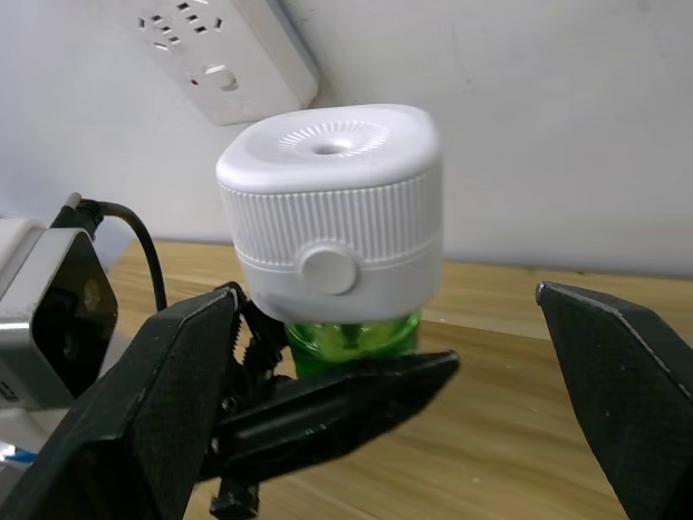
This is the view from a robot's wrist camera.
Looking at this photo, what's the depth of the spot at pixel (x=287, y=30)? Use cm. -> Around 22 cm
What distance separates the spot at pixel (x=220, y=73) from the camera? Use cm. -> Around 25 cm
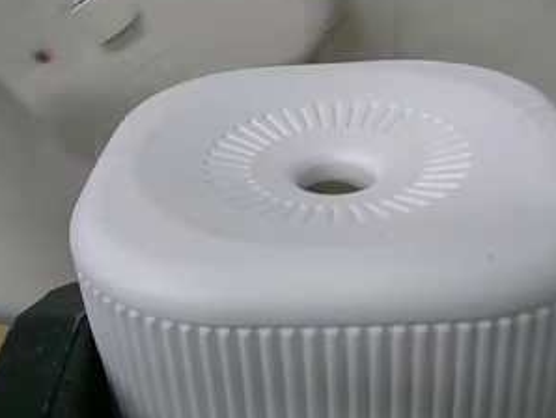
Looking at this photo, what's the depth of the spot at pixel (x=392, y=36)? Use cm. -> Around 20 cm
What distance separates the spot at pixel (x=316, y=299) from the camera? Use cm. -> Around 6 cm
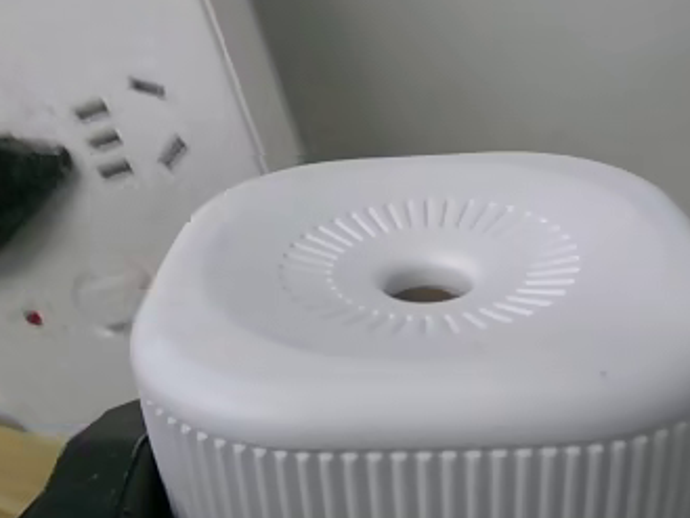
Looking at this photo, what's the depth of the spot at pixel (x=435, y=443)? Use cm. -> Around 6 cm
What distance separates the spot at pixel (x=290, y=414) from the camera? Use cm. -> Around 6 cm
